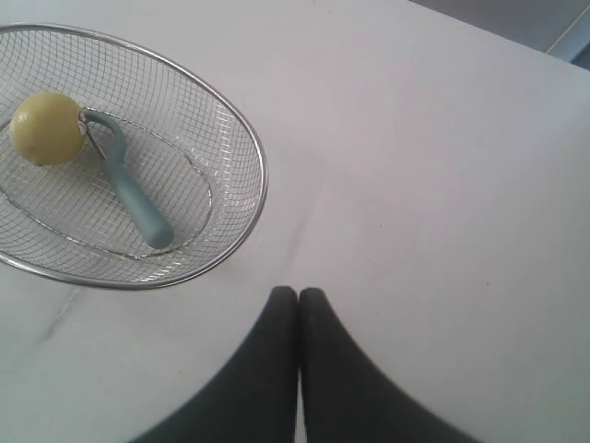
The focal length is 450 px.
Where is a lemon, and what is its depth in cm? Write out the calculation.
Pixel: (46, 134)
Endpoints: (47, 92), (47, 164)
Size in the image = 164 - 92 = 72 px
Real size ≈ 5.9 cm
Distance = focal length * real size / size in the image = 450 * 5.9 / 72 = 36.9 cm
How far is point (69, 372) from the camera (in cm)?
35.8
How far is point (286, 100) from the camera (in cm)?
50.2
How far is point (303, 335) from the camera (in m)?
0.093
